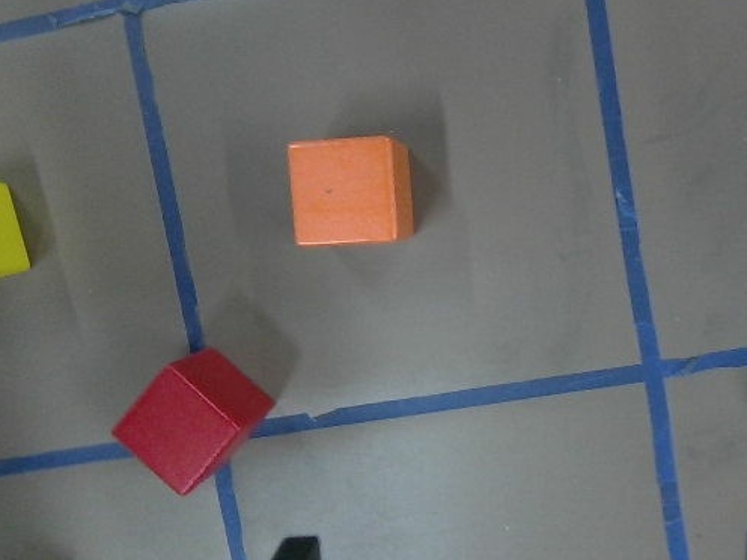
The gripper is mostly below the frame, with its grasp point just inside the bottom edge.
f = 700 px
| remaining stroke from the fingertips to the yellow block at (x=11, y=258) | 22 centimetres. |
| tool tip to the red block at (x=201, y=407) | 23 centimetres. |
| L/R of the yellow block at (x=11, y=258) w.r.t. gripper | Left. |
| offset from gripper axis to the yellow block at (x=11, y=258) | Left: 26 centimetres; up: 5 centimetres. |
